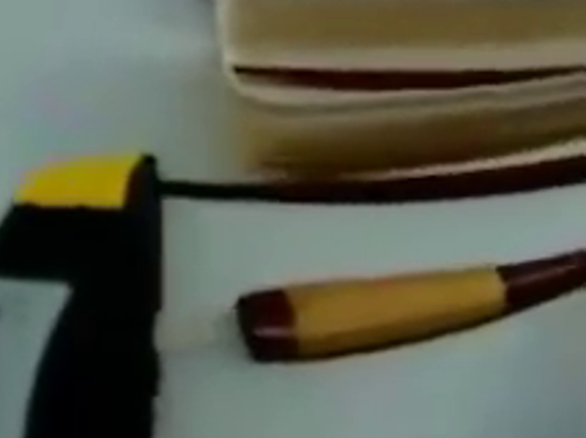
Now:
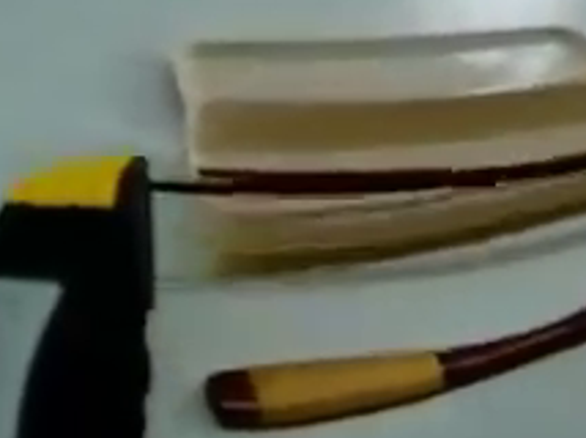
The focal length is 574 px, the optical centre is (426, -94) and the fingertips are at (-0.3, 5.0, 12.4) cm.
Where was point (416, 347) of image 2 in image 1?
[466, 260]
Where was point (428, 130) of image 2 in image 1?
[469, 30]
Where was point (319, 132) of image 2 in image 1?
[356, 29]
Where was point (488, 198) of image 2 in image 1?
[533, 100]
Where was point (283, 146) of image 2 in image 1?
[319, 42]
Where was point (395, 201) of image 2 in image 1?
[436, 98]
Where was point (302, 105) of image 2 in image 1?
[338, 0]
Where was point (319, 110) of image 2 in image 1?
[355, 7]
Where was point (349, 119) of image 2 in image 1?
[393, 13]
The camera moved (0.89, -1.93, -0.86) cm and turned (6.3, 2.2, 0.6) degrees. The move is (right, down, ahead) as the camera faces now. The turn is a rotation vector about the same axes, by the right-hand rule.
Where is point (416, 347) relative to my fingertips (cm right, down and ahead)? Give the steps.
Same point in image 1: (466, 260)
Lens distortion: too large to triangulate
Depth ≈ 11.9 cm
Right of the camera ≈ -0.3 cm
Down from the camera ≈ 11.7 cm
From the fingertips = (right, down, depth) - fingertips = (-0.3, 11.7, 11.9) - (-0.3, 5.0, 12.4) = (0.0, 6.7, -0.5) cm
If I closed now, would that point be between the fingertips? no
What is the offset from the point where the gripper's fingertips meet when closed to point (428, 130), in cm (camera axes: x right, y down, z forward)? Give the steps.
Same point in image 1: (469, 30)
Lens distortion: too large to triangulate
Depth ≈ 20.7 cm
Right of the camera ≈ 0.1 cm
Down from the camera ≈ 8.5 cm
From the fingertips = (right, down, depth) - fingertips = (0.1, 8.5, 20.7) - (-0.3, 5.0, 12.4) = (0.4, 3.5, 8.3) cm
If I closed now, would that point be between the fingertips? no
